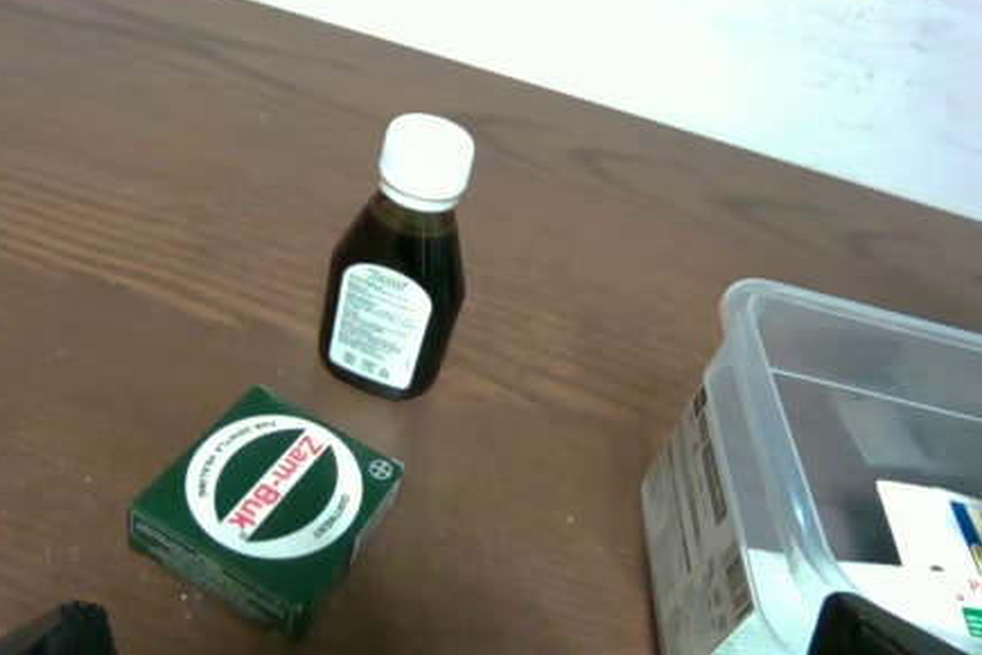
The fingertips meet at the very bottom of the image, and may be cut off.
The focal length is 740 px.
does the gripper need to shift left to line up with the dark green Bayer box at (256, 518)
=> Yep
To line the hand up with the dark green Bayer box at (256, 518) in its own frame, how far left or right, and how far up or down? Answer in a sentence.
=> Shift 0.059 metres left and 0.068 metres down.
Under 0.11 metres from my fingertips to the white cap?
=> Nope
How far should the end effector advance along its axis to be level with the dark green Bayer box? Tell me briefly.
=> Approx. 0.115 metres.
